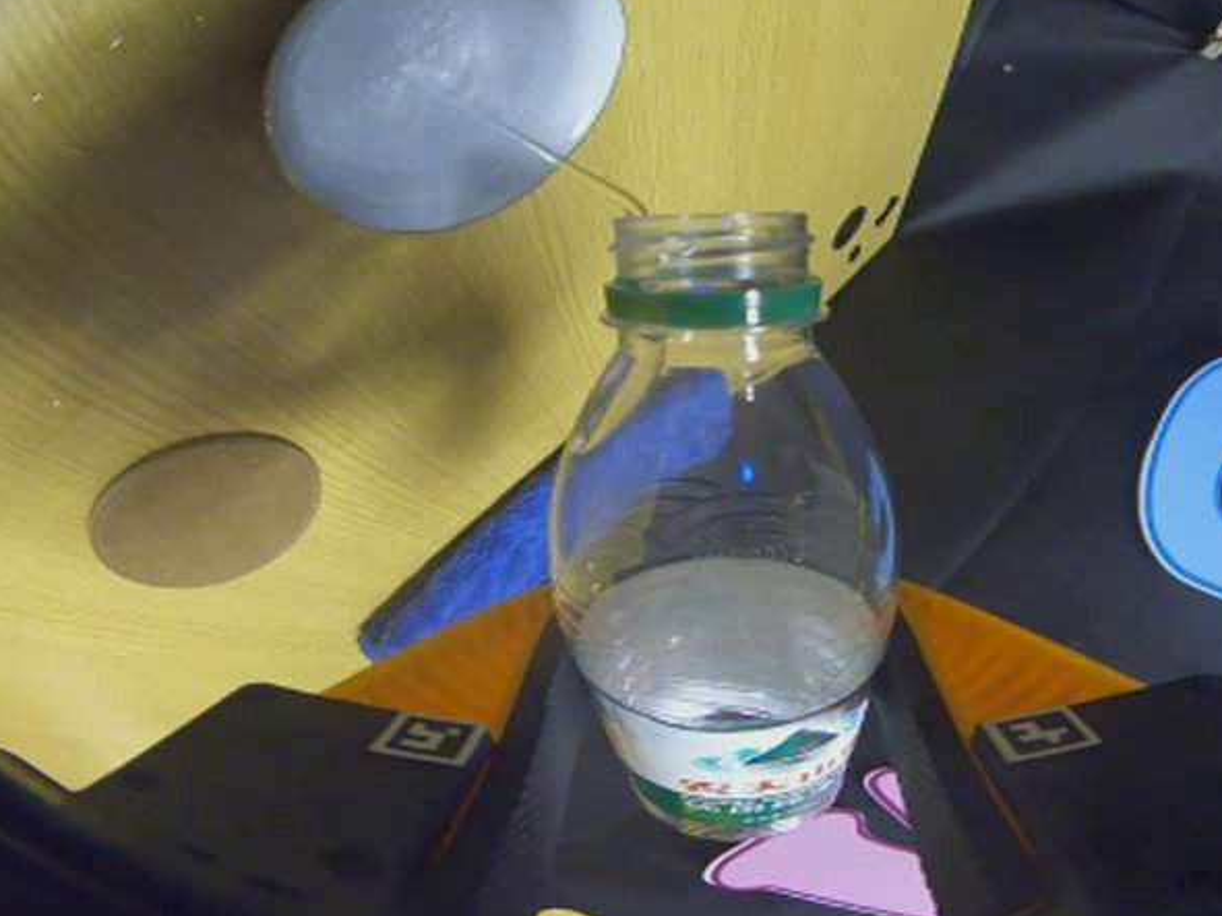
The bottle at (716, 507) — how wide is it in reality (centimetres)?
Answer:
5.7 centimetres
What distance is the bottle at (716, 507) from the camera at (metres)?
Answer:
0.101 metres
